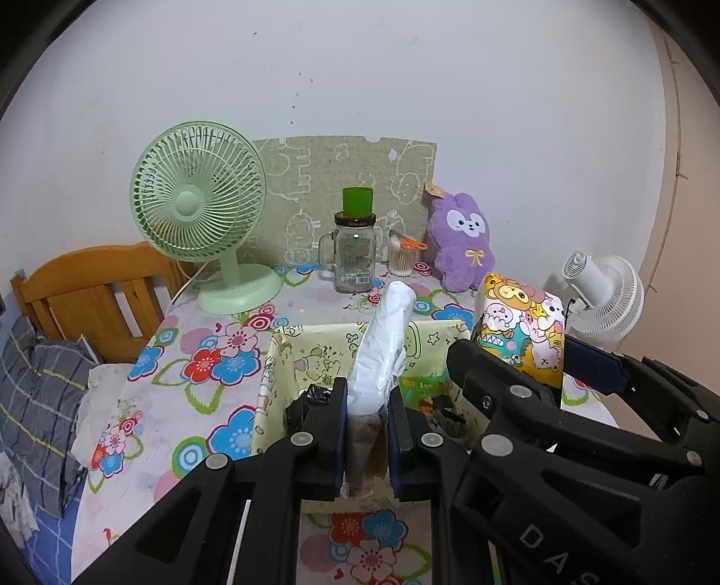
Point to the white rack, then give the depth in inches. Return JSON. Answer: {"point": null, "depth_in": null}
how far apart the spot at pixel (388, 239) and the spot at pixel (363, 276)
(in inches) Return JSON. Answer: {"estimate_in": 6.6}
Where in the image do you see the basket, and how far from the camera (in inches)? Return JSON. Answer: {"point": [269, 396], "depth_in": 7.9}
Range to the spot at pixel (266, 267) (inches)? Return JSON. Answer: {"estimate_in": 21.7}
